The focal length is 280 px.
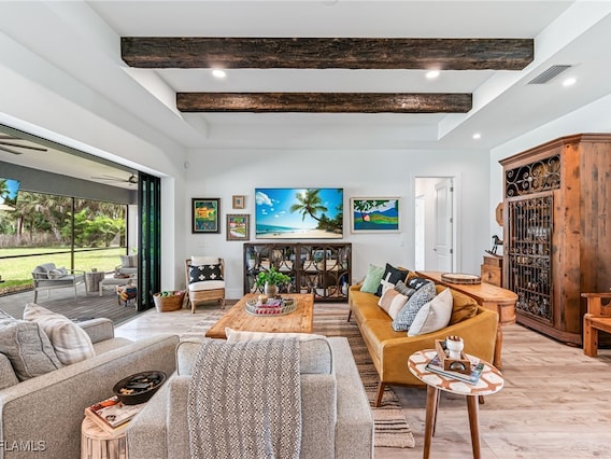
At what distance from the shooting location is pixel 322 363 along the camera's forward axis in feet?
3.73

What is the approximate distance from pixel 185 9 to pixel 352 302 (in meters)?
3.18

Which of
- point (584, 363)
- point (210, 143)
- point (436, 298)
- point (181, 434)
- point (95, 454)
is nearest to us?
point (181, 434)

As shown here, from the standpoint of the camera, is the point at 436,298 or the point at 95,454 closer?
the point at 95,454

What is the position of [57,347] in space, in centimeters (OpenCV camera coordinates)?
(-127, 60, 147)

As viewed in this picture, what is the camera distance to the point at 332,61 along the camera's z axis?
96.4 inches

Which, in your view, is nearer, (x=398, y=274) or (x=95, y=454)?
(x=95, y=454)

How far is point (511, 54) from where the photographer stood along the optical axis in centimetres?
236

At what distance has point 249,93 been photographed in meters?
3.49

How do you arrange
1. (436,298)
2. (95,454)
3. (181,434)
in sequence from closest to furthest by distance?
(181,434)
(95,454)
(436,298)

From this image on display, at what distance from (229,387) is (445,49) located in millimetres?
2969

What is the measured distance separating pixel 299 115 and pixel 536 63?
2.73m

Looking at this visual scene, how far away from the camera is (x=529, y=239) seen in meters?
3.37

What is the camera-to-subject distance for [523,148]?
13.3ft

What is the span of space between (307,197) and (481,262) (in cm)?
332

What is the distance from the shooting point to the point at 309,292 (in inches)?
184

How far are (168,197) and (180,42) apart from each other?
2752 millimetres

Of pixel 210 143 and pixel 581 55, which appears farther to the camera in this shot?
pixel 210 143

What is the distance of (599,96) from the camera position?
114 inches

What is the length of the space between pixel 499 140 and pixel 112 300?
281 inches

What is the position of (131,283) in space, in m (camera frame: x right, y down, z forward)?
(-3.29, 1.03, 5.39)

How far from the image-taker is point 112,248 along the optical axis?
7.50 meters

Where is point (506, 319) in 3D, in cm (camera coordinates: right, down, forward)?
(171, 76, 227)
